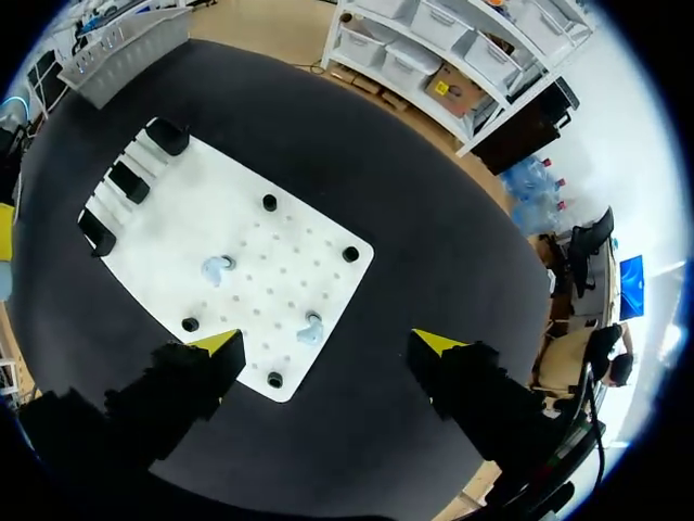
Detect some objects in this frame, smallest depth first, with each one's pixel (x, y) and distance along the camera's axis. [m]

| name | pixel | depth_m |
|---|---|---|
| light blue plastic part | [213, 268] | 0.139 |
| light blue plastic part | [312, 335] | 0.144 |
| black plastic block | [172, 139] | 0.150 |
| white perforated board | [214, 246] | 0.170 |
| brown cardboard box | [449, 87] | 1.036 |
| white storage shelf | [461, 128] | 1.205 |

